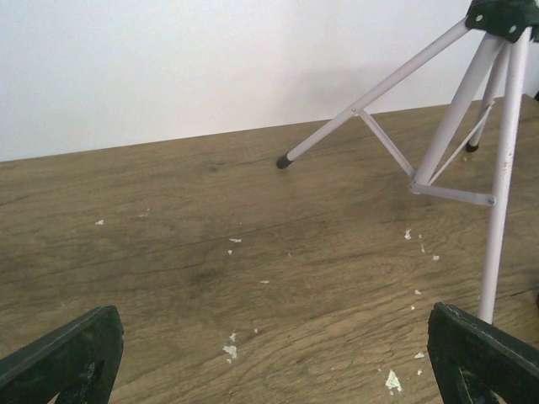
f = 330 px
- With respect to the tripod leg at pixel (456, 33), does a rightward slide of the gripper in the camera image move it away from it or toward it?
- toward it
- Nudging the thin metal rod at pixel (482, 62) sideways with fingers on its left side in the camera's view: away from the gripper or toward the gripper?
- away from the gripper
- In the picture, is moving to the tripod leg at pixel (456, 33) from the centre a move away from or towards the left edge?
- away from
